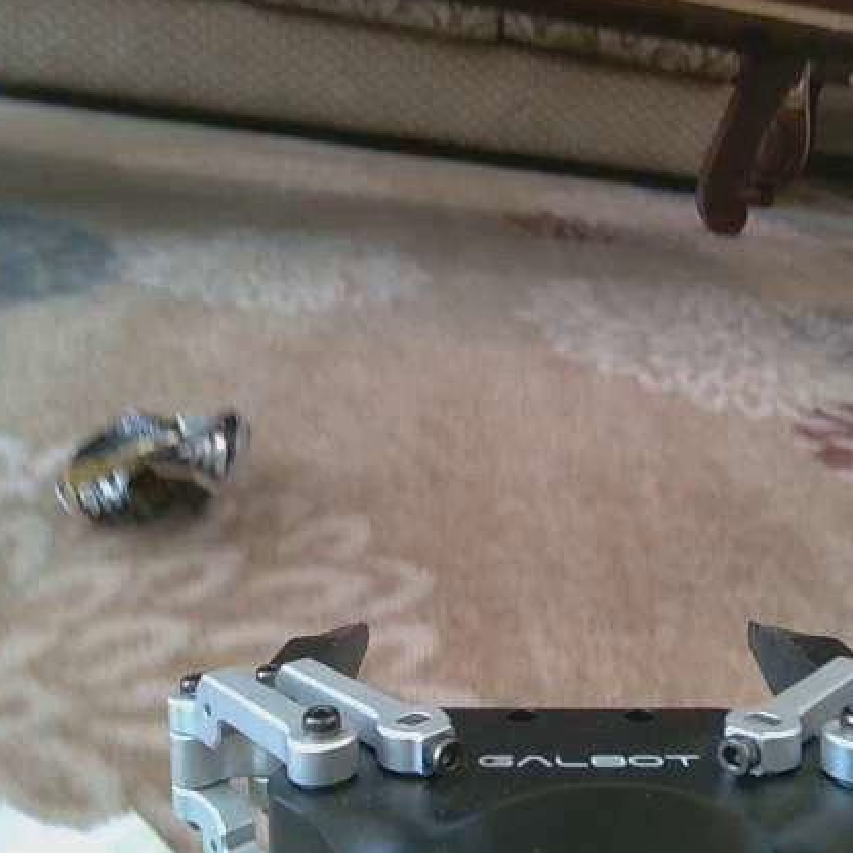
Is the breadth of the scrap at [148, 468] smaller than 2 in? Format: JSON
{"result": false}

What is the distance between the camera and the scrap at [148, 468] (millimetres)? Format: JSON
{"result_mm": 390}

